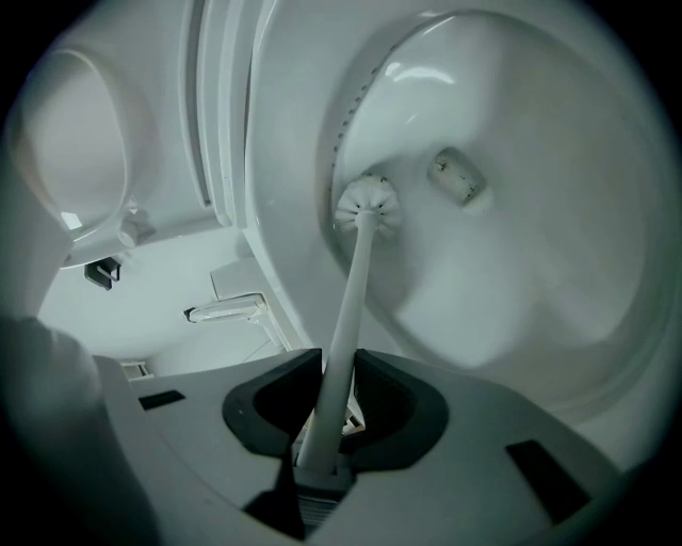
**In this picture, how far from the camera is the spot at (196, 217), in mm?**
It's about 207 millimetres away.

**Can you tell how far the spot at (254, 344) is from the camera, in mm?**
Maybe 2452 millimetres.

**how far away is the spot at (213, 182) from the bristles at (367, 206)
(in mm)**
Just about 199 millimetres.

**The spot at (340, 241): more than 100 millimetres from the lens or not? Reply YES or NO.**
YES

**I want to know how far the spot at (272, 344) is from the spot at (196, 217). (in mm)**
About 2913 millimetres.

